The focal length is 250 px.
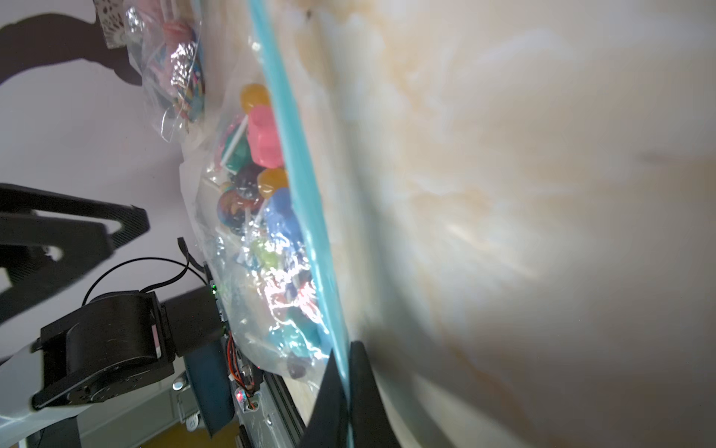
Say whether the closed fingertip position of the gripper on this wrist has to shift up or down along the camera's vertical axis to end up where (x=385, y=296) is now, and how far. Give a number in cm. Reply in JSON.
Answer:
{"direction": "up", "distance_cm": 2.6}

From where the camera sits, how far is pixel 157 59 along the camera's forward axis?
0.705 feet

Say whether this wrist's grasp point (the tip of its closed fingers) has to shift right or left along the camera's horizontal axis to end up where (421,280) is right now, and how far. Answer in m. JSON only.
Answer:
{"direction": "right", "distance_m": 0.019}

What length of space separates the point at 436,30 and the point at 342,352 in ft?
0.28

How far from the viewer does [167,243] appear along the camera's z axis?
0.56m

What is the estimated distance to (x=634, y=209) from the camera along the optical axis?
0.115 feet

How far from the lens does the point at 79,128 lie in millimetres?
406

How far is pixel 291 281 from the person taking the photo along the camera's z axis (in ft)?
0.38

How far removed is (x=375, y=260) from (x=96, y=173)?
1.922 feet

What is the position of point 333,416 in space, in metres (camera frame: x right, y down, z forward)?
(-0.004, 0.046, 0.062)

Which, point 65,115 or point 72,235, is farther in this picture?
point 65,115

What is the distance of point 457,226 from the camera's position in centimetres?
5.6

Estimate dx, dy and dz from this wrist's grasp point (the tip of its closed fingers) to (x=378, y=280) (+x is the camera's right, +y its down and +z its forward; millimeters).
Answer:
(9, -31, -10)

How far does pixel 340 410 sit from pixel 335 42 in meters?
0.09

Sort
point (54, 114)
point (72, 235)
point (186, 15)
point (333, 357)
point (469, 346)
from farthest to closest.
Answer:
point (54, 114) > point (186, 15) > point (72, 235) > point (333, 357) > point (469, 346)

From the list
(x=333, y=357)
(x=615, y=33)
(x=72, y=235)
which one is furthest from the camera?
(x=72, y=235)

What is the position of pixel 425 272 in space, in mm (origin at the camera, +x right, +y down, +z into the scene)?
(20, 14, 67)

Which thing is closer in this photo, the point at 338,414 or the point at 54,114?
the point at 338,414

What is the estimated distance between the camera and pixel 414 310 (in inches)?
2.92

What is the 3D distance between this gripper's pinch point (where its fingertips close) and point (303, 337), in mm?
33

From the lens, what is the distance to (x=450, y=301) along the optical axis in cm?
6.3

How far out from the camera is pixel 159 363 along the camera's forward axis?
24.5 cm

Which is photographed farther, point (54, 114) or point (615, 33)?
point (54, 114)

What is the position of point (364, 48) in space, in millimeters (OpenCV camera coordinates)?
(4, -40, 64)

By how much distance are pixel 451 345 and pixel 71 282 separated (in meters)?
0.17

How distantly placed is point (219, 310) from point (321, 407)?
27.7 centimetres
